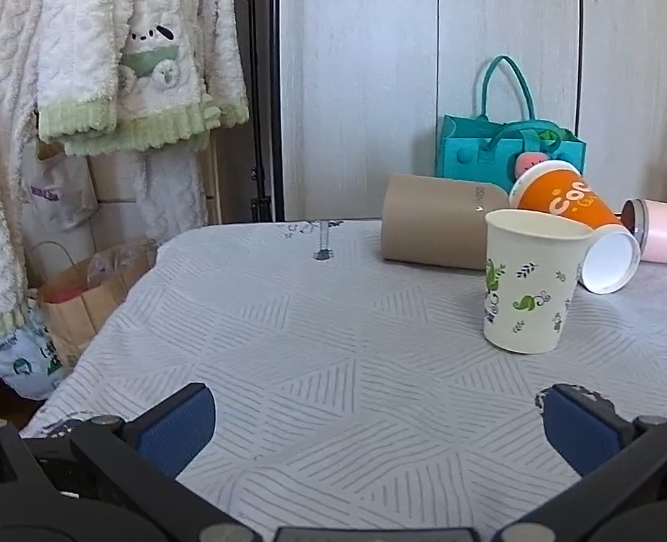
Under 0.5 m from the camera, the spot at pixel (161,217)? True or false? false
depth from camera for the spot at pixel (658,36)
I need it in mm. 1029
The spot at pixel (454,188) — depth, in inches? 16.7
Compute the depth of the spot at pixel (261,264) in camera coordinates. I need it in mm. 459
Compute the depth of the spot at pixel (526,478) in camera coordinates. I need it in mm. 213
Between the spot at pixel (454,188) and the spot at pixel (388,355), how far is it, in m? 0.174
